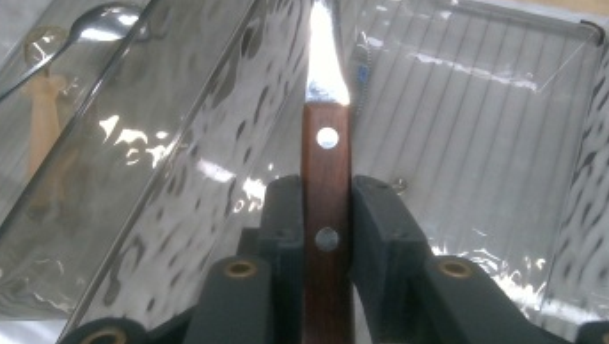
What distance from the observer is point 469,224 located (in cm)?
18.7

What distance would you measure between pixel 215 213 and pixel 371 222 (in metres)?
0.12

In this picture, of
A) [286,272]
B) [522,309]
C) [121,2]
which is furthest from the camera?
[121,2]

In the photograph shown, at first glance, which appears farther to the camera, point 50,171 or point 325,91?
point 50,171

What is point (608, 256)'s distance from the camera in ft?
0.45

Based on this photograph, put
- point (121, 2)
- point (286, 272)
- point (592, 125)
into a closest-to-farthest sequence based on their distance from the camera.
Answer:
point (286, 272)
point (592, 125)
point (121, 2)

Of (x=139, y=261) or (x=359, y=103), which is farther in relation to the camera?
(x=359, y=103)

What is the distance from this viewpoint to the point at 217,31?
0.668 ft

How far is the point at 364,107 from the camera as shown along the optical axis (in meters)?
0.21

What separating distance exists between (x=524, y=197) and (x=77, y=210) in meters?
0.20

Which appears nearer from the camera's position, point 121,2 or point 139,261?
point 139,261

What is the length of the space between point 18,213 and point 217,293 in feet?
0.36

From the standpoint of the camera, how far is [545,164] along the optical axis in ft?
0.64

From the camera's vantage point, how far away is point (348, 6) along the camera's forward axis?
239 mm

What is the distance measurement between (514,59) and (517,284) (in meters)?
0.12

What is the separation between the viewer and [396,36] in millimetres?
229

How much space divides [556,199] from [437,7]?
0.13m

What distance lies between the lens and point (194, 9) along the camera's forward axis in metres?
0.18

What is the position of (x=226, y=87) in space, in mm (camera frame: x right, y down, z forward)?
(-31, -33, 151)

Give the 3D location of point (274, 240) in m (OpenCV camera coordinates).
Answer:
(-0.006, 0.013, 0.070)

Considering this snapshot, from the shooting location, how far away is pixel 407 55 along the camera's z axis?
0.22m

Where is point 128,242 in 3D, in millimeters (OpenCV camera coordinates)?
(-58, 23, 125)
